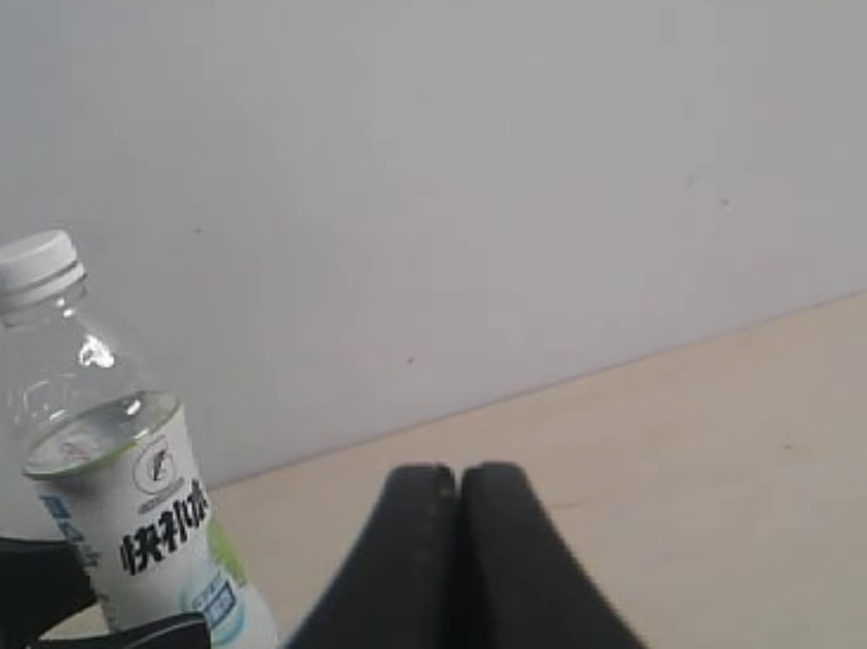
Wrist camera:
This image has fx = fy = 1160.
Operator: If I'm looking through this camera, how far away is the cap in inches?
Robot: 17.6in.
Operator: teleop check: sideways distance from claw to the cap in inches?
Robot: Left: 6.3in.
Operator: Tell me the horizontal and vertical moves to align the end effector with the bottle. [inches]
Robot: Left: 4.8in / down: 8.5in.
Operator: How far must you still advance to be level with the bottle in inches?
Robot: 11.7in.
